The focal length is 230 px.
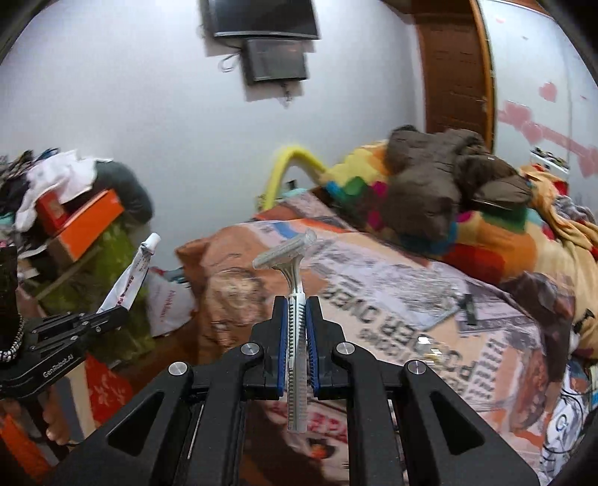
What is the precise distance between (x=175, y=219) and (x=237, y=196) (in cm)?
39.0

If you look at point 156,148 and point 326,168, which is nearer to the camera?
point 156,148

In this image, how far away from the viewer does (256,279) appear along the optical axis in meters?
0.502

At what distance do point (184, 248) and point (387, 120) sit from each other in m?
2.198

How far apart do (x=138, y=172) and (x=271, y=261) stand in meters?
1.150

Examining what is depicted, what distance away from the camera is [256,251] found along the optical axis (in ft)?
1.838

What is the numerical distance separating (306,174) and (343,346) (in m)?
1.601

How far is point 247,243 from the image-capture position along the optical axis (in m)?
0.575

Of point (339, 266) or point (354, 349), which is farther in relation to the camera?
point (339, 266)

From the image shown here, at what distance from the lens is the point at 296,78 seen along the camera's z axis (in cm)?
112.4

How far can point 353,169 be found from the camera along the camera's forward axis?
0.833 m

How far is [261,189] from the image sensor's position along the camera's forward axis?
140.8 cm

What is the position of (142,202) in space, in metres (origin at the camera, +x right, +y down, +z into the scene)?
(-0.663, -0.198, 0.855)

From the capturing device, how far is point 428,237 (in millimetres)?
466

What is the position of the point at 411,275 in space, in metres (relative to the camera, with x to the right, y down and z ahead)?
(0.254, 0.059, 0.441)

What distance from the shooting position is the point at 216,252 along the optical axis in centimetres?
54.3

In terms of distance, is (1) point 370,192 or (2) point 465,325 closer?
(2) point 465,325

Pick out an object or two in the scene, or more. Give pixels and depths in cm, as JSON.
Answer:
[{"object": "white disposable razor", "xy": [292, 262], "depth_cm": 13.3}]
